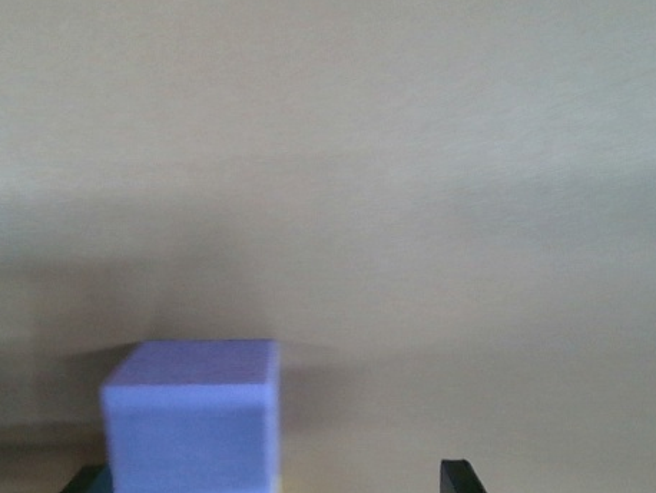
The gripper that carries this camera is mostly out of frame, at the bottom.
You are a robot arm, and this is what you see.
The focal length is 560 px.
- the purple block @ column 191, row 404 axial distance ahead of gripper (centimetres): 3.2
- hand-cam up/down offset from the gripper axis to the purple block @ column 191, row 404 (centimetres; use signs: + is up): +0.9
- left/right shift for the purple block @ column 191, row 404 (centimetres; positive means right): -3.2
